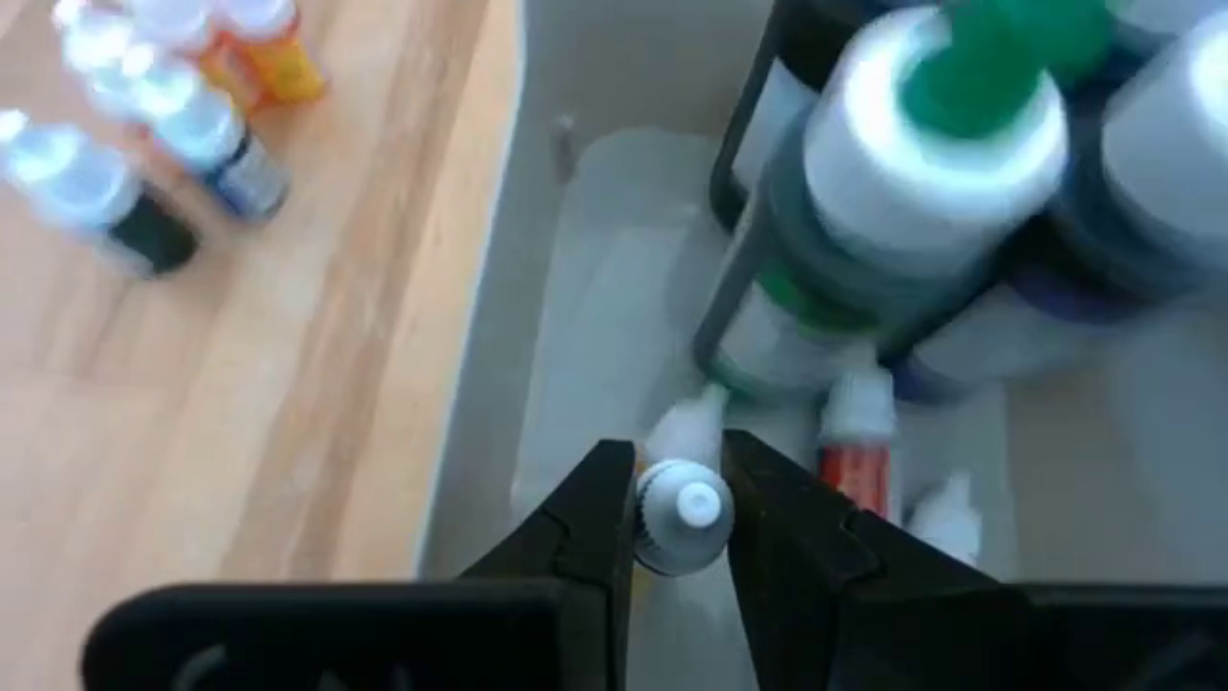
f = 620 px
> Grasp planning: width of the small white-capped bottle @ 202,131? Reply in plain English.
It measures about 0.02 m.
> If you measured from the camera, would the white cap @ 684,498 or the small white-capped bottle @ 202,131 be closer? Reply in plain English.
The white cap, by the look of it.
